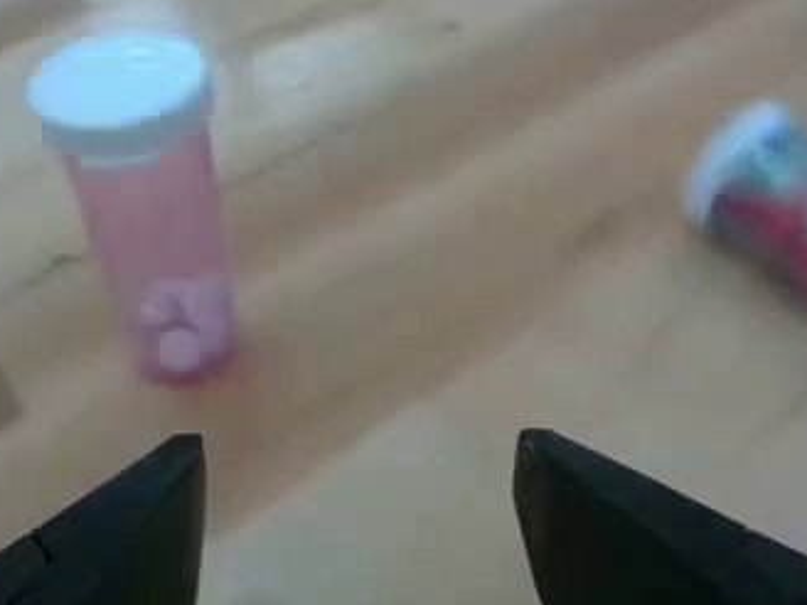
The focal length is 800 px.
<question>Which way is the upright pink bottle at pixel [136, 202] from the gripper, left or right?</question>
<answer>Left.</answer>
